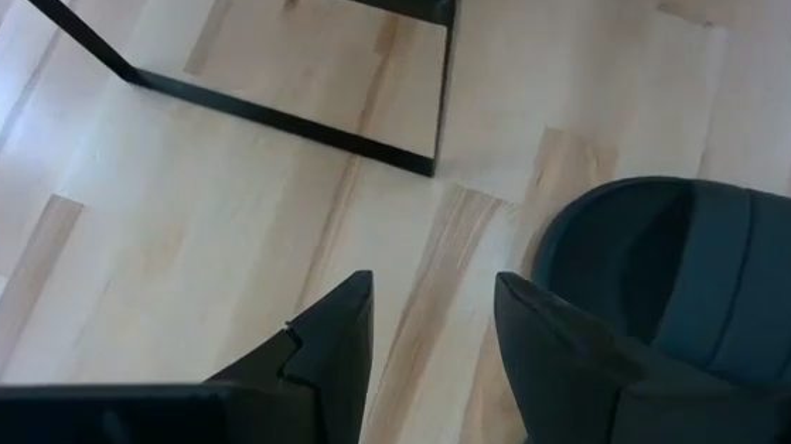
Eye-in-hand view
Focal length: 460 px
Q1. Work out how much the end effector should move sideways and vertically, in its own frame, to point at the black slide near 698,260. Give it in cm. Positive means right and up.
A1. +12.1, -3.2

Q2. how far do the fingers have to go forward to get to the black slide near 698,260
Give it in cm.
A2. 8.0

